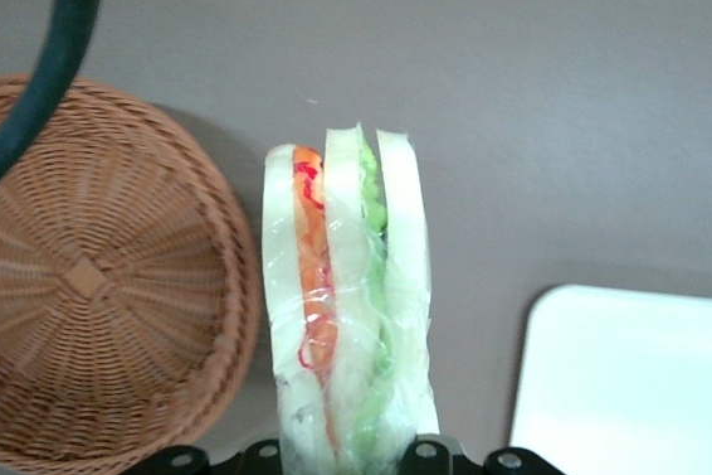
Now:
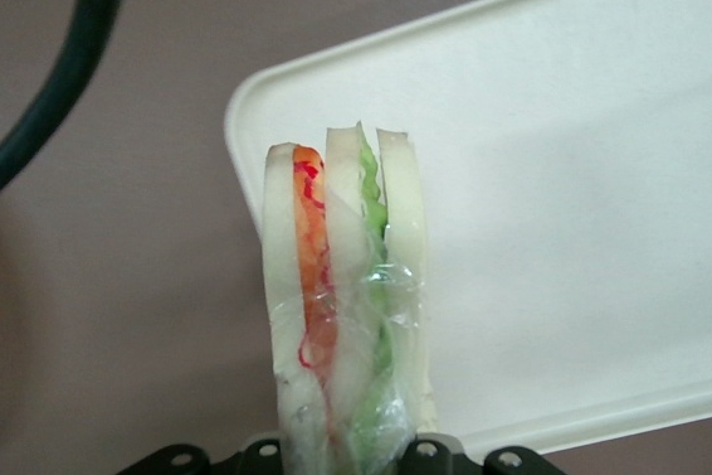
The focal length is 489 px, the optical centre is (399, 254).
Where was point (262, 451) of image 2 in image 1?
on the gripper
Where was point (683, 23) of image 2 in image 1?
out of view
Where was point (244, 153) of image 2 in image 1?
[535, 323]
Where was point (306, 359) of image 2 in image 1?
moved
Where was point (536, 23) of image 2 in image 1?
out of view
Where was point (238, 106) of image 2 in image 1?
[548, 294]
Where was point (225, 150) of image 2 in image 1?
[519, 313]
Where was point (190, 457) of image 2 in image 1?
on the gripper
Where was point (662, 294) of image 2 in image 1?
out of view
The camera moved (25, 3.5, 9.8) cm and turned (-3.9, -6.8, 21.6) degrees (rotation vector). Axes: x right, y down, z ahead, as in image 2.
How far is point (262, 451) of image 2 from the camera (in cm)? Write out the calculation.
In image 1: it moves with the camera, so can't triangulate
Depth ≈ 11.6 cm
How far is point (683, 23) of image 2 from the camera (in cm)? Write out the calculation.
In image 1: out of view, so can't triangulate
Depth ≈ 25.5 cm
